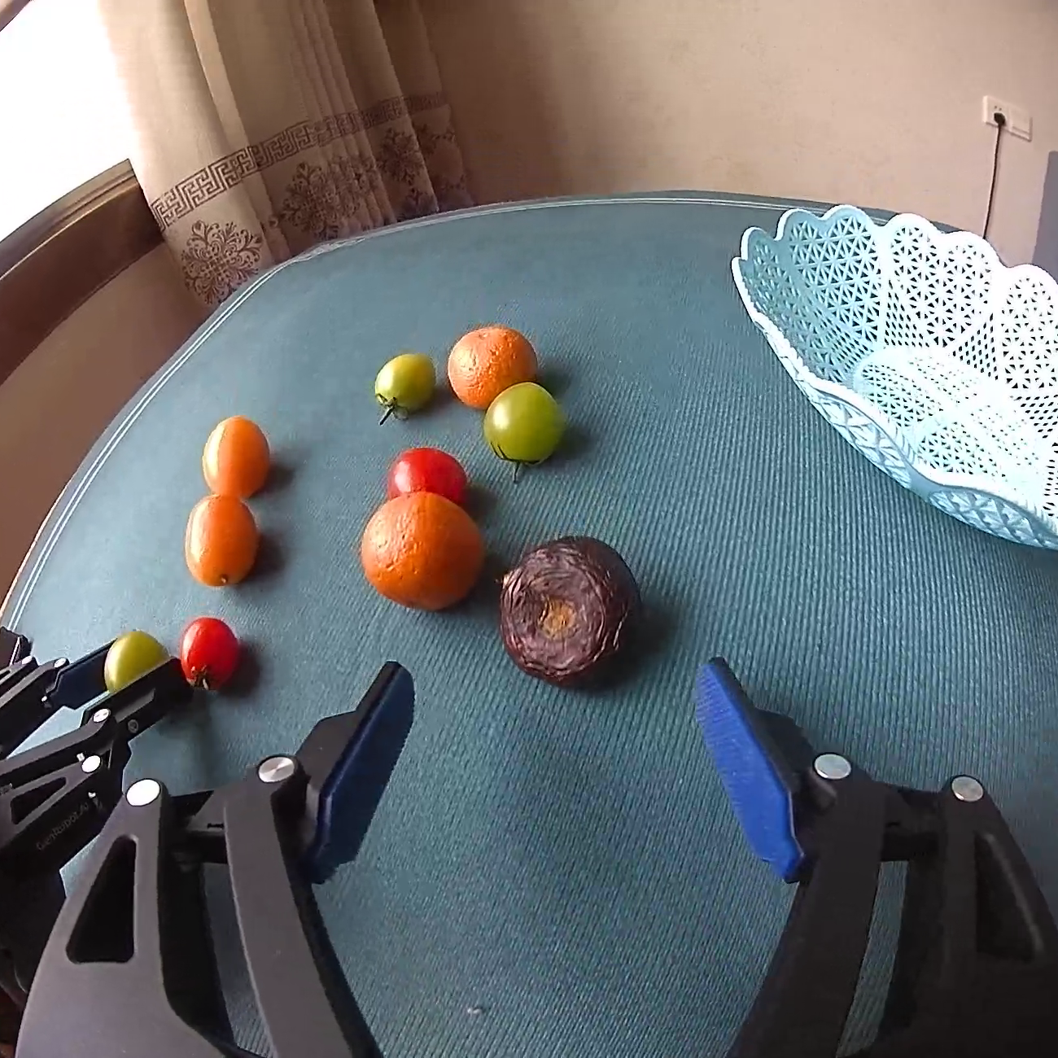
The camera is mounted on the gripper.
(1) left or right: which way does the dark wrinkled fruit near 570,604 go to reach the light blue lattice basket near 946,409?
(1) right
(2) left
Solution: (1)
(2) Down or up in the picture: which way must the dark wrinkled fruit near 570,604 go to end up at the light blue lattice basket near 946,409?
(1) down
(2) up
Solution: (2)
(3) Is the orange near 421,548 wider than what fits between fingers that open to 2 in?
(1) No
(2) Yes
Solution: (1)
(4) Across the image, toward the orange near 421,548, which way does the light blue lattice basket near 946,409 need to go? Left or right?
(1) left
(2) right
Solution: (1)
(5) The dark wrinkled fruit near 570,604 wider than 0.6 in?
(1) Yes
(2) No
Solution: (1)
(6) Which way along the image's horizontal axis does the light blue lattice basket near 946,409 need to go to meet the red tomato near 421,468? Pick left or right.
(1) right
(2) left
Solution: (2)
